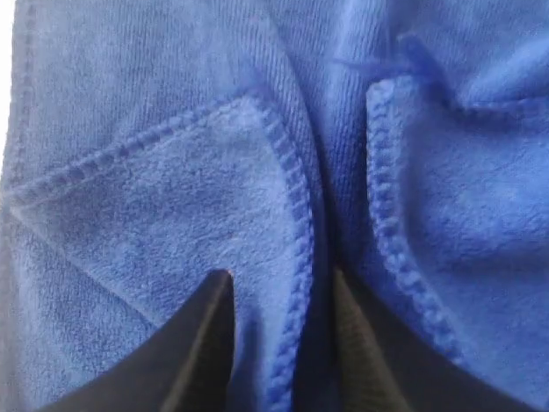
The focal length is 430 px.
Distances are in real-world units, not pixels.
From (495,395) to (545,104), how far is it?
0.254 ft

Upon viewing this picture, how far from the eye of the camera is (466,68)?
113 mm

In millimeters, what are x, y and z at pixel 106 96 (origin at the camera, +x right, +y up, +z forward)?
(-48, 32, 124)

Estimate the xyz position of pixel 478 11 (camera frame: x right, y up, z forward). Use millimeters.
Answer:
(54, 51, 113)

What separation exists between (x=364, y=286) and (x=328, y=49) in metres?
0.063

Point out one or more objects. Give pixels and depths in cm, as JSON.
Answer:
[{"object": "towel", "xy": [172, 196], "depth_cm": 11.9}]

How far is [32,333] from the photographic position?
0.424 ft

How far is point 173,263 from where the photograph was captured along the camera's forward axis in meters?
0.120

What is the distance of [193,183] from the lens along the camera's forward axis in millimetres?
119

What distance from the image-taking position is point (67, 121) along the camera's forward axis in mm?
125

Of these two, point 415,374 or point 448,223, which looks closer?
point 415,374

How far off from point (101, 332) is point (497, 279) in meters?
0.108

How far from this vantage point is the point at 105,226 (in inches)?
4.84

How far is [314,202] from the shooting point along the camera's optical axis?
0.373 feet

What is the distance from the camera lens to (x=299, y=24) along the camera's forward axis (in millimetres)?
117

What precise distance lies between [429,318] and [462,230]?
24 millimetres

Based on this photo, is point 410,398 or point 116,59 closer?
point 410,398
